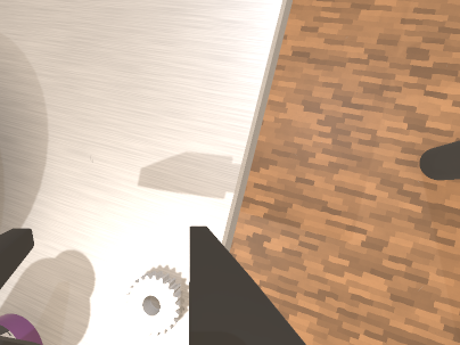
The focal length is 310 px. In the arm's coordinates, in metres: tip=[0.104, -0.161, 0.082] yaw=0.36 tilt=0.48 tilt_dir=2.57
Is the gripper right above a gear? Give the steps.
Gear: at (147, 310)
Going straight down, the gripper lands at: (162, 222)
Gap right in the picture ≈ -0.006 m
Gap up in the picture ≈ -0.048 m
Picture right, in the arm's axes = (cos(yaw), sin(yaw)) = (cos(0.36), sin(0.36)) = (0.936, 0.352)
Picture up, in the arm's axes = (-sin(yaw), cos(yaw)) = (-0.352, 0.936)
Move = gap right × picture right + gap up × picture up = -0.006 × (0.936, 0.352) + (-0.048) × (-0.352, 0.936) = (0.011, -0.047) m
Goal = tip + move = (0.104, -0.161) + (0.011, -0.047) = (0.115, -0.208) m
Length of the move = √(0.011² + (-0.047)²) = 0.048 m
Lined up (within 0.02 m)? 0.048 ≥ 0.02, so no
